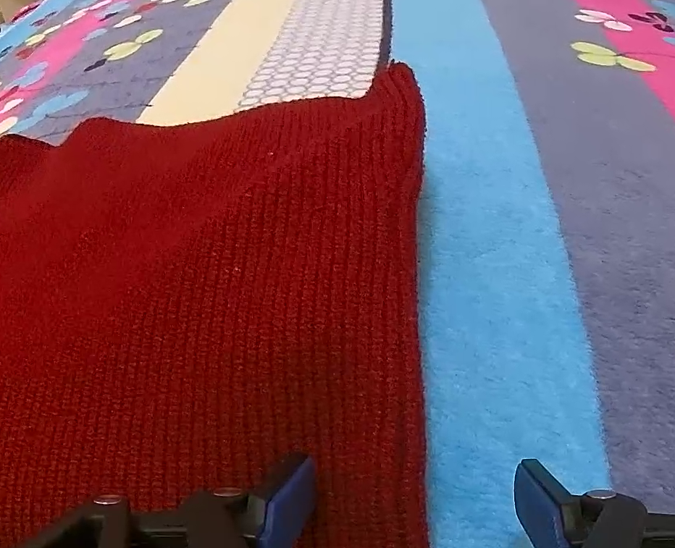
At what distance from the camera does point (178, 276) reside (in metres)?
0.196

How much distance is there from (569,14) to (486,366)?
47.8cm

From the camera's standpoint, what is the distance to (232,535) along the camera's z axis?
79 millimetres

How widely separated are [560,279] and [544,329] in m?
0.034

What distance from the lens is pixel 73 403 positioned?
0.547 feet

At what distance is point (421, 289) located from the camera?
25.7 centimetres

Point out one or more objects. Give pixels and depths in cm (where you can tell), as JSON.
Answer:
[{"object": "red knit", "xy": [130, 303]}, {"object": "blanket", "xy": [674, 231], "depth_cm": 26.6}]

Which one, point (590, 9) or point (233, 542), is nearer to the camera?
point (233, 542)

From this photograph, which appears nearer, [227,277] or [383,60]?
[227,277]

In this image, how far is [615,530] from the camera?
2.80 inches

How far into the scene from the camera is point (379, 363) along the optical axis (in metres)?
0.161

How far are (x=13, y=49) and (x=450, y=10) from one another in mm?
704

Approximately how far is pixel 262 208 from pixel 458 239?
115 millimetres

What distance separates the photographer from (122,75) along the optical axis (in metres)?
0.516

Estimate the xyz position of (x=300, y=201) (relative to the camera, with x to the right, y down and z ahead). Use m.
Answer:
(-0.015, -0.028, 0.208)

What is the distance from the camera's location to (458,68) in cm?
41.8

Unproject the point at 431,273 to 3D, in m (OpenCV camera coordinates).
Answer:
(0.046, -0.001, 0.264)

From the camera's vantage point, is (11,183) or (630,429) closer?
(630,429)
